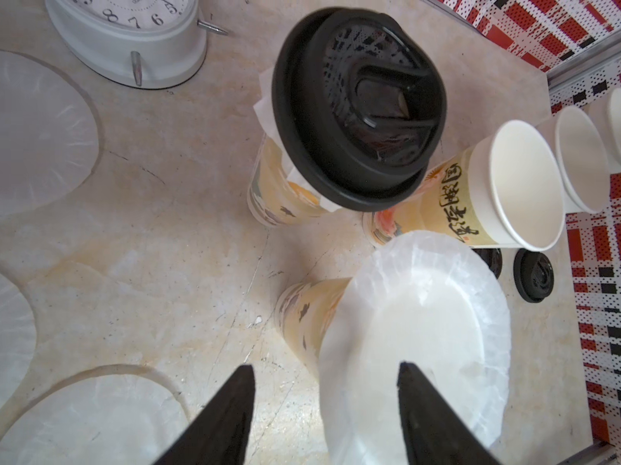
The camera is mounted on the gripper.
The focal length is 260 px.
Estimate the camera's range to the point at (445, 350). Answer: It's roughly 0.126 metres from the lens.
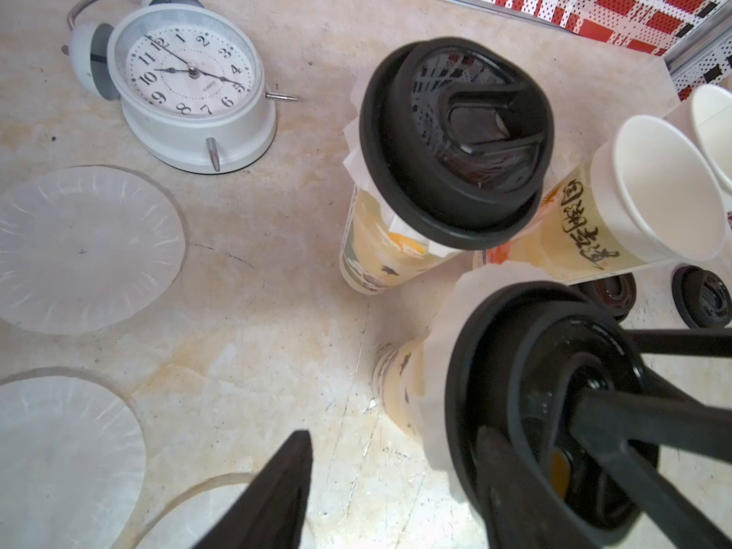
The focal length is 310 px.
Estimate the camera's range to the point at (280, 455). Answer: It's roughly 0.083 metres from the lens.
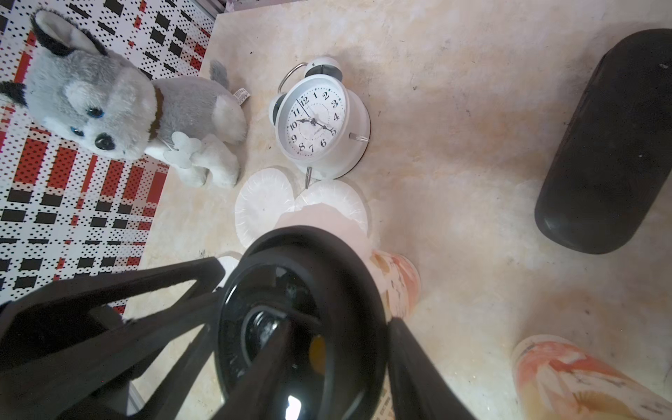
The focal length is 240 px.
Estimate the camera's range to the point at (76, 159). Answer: It's roughly 0.412 metres from the lens.
